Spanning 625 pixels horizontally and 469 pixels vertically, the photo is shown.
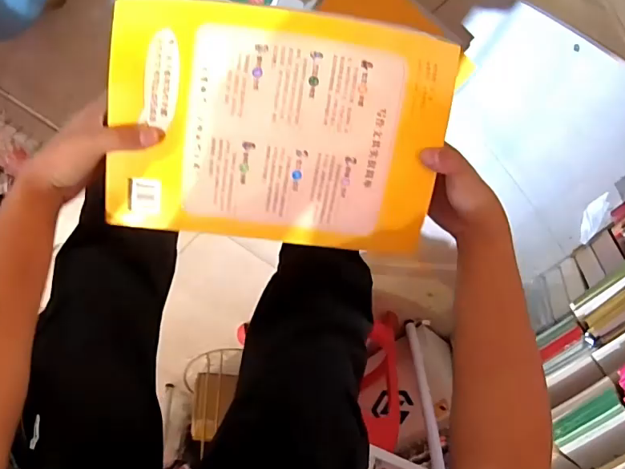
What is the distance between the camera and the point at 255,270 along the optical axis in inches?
51.11

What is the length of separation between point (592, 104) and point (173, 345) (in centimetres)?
146.2

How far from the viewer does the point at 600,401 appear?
1001 mm

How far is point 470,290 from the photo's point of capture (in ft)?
1.496

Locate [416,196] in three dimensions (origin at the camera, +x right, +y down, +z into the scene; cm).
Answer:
(9.6, -3.5, 44.7)

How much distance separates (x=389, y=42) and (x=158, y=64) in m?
0.196

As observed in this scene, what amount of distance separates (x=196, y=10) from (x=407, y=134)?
0.208 metres

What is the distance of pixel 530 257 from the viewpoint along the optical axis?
1.350m

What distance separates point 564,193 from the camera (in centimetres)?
120.0

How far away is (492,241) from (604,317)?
0.897 meters

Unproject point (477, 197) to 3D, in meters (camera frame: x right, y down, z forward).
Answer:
(0.156, -0.035, 0.448)

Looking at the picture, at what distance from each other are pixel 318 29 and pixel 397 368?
3.726 ft

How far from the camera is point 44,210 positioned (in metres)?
0.385

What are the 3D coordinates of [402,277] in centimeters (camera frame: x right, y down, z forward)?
(24.3, 11.4, 132.0)

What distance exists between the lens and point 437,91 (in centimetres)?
41.3

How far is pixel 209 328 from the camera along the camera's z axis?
1.482 metres

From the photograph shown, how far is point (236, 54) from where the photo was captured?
387 millimetres
